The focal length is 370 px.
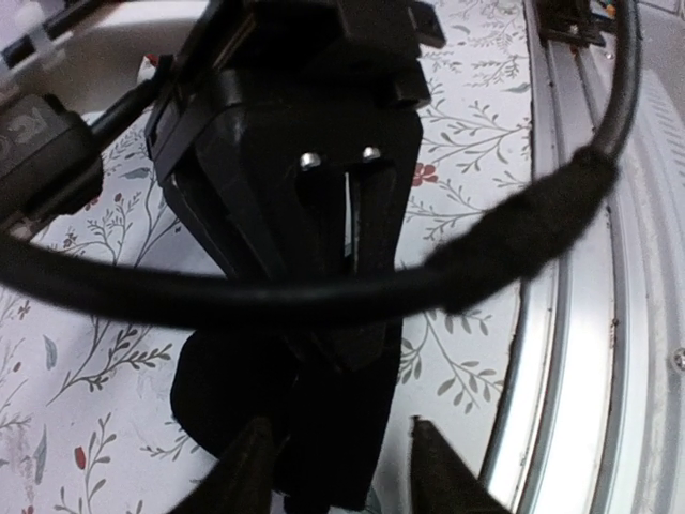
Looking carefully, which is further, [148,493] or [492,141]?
[492,141]

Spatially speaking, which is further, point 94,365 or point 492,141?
point 492,141

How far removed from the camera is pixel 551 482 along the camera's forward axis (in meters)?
0.092

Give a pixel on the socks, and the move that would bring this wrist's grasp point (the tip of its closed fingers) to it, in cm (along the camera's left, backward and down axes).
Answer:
(230, 392), offset (4.1, -3.1, 0.0)

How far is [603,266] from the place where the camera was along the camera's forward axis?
5.30 inches

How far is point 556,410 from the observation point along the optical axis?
107 millimetres

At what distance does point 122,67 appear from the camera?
0.074 meters

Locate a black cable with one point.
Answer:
[514, 230]

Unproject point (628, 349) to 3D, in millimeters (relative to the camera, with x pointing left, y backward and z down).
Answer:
(-116, -111, 39)

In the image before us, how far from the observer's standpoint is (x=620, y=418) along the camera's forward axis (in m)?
0.098

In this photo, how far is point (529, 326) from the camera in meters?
0.127

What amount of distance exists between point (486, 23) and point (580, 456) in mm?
367

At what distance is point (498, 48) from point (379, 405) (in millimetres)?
295

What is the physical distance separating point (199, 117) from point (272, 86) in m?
0.019

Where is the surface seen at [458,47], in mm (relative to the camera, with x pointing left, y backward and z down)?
(-102, -267, -174)

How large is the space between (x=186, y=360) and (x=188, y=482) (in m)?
0.051

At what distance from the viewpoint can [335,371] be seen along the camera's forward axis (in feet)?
0.377

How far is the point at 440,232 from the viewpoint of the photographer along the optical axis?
0.524 feet

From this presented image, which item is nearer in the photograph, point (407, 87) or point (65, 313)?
point (407, 87)
